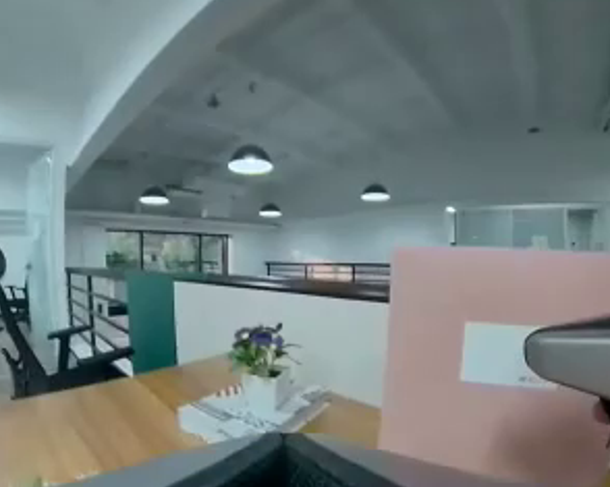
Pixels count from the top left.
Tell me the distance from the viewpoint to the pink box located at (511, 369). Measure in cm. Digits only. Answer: 23.6
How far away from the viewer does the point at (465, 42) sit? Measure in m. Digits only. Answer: 3.051
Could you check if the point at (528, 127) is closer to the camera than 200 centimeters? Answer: nope
